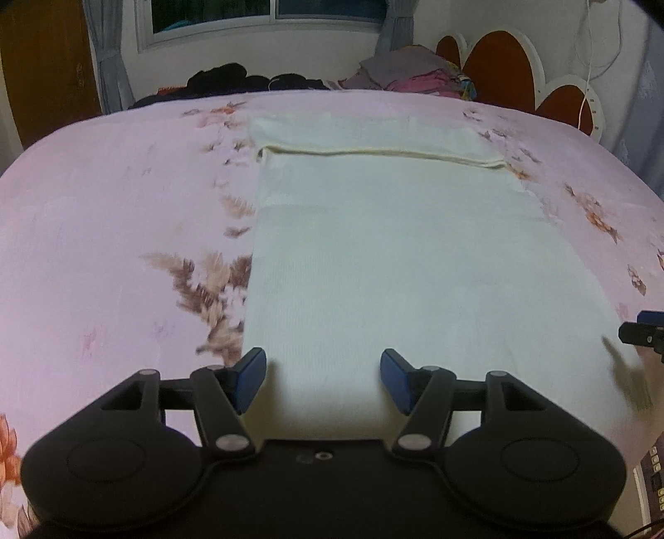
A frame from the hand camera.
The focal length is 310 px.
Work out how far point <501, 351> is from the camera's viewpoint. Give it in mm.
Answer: 194 millimeters
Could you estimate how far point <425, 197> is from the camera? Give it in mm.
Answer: 321 millimeters
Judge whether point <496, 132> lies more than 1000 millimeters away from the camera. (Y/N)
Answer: N
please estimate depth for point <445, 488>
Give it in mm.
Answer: 46 millimeters
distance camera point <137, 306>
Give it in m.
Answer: 0.205 meters
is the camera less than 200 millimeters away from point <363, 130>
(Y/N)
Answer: N
